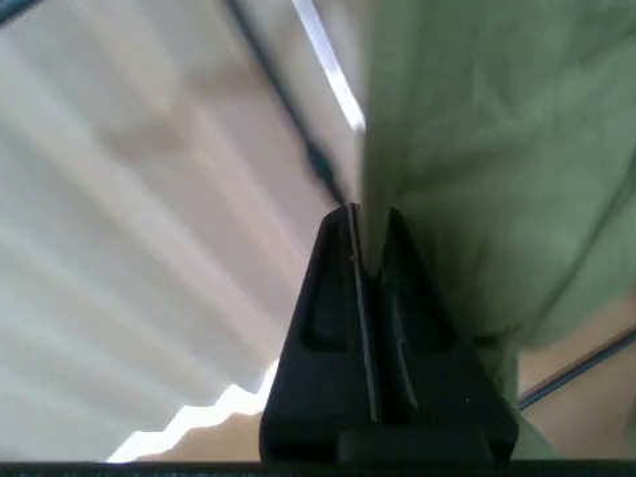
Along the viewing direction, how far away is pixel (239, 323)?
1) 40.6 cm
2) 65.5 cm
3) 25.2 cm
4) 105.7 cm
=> 4
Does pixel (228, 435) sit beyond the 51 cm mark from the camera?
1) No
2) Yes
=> 2
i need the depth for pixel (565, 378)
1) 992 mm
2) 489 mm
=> 1
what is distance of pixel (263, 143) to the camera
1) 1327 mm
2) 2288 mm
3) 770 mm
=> 3
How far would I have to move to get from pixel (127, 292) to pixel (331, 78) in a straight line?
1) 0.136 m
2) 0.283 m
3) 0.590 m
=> 3
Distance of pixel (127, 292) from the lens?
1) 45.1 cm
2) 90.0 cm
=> 2
